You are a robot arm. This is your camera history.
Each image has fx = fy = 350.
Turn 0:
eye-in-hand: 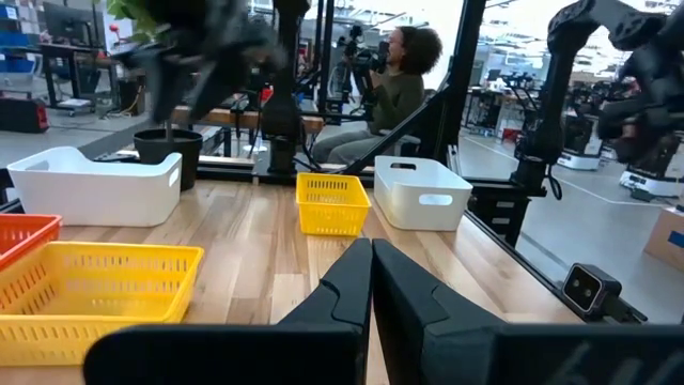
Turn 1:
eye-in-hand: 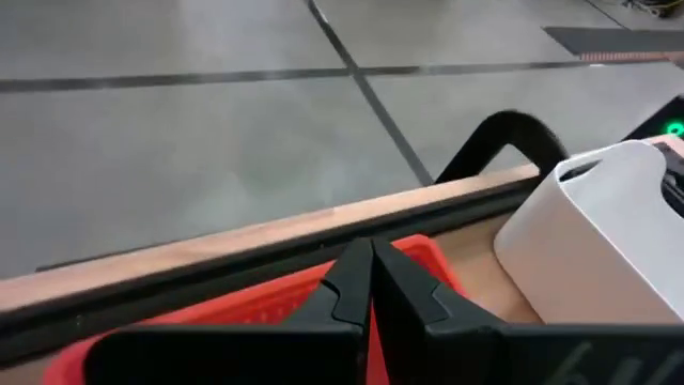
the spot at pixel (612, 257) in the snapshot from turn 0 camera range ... 103.1in
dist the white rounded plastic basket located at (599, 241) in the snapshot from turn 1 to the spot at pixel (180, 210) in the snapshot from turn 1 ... 47.6in
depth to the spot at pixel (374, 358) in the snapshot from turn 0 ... 12.9in
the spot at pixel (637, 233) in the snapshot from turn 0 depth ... 121.7in
